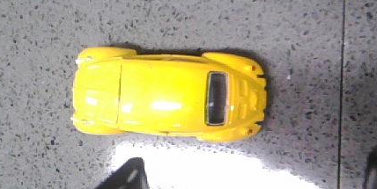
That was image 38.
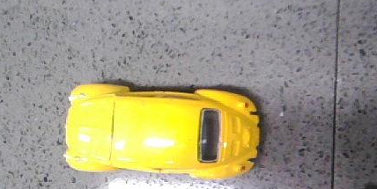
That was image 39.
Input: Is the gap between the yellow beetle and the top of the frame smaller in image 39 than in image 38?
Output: no
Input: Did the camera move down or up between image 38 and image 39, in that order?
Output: up
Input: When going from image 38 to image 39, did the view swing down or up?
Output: up
